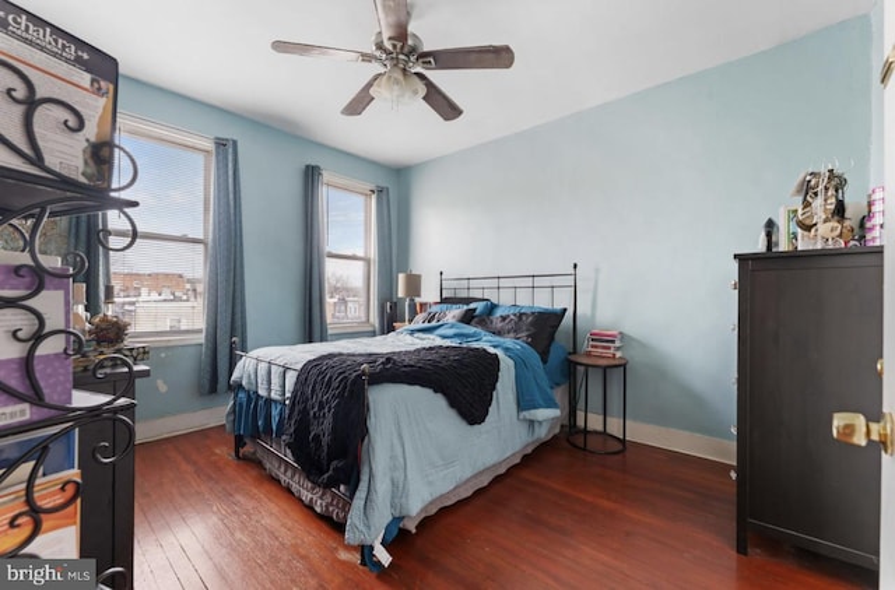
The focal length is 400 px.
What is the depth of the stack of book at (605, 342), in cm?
316.8
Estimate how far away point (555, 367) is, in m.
3.17
